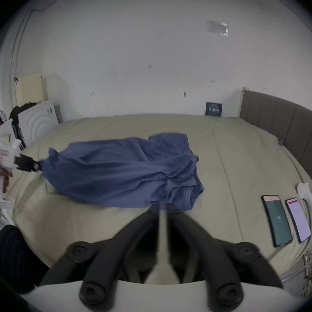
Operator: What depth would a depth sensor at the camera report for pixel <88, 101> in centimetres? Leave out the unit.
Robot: 109.1
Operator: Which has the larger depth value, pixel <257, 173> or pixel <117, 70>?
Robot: pixel <117, 70>
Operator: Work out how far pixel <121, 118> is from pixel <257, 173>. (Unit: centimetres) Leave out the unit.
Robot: 99.4
